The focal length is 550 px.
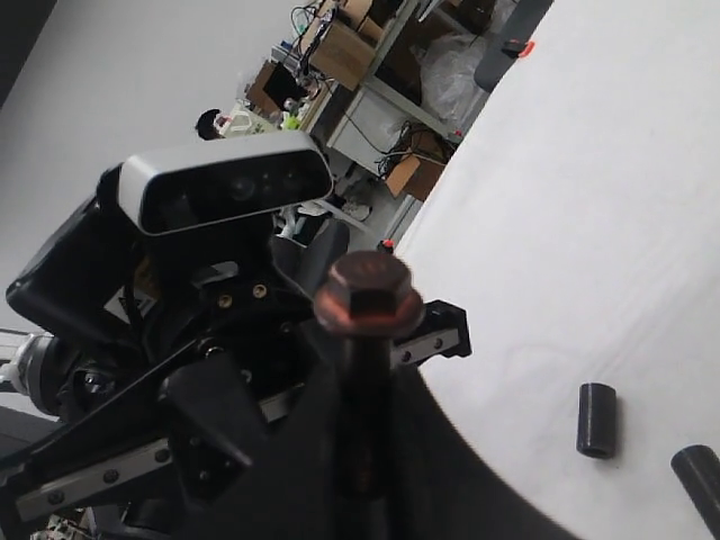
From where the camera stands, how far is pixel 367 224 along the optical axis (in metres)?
3.05

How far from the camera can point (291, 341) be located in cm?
16.4

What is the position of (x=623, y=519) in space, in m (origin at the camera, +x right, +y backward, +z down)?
(0.116, -0.249, 0.124)

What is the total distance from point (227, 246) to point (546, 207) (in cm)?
31.0

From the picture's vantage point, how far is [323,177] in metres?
0.18

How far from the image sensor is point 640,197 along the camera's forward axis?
34.7cm

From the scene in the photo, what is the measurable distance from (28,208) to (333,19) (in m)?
2.61

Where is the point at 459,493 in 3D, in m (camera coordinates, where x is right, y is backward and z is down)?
(0.012, -0.074, 0.033)

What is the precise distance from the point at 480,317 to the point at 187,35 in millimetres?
3396

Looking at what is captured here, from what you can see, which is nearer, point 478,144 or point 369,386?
point 369,386

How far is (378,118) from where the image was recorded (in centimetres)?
242.1

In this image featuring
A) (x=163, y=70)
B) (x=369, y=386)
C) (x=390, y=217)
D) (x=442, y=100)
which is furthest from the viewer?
(x=163, y=70)

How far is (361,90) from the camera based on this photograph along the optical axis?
2344mm

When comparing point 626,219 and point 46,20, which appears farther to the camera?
point 46,20

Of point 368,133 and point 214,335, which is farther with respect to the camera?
point 368,133

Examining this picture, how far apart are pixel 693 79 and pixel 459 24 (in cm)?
217.6

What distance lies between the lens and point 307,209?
9.100 ft

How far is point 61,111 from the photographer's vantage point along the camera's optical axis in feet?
11.25

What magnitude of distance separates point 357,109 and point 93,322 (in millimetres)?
2296

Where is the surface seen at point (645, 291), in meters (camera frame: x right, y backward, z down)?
(0.153, -0.305, 0.026)

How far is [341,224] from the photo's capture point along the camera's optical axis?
234.3 centimetres

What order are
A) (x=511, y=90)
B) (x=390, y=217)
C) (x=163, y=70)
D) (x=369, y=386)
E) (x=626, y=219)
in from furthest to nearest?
1. (x=163, y=70)
2. (x=390, y=217)
3. (x=511, y=90)
4. (x=626, y=219)
5. (x=369, y=386)

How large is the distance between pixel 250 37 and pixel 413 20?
1527 millimetres
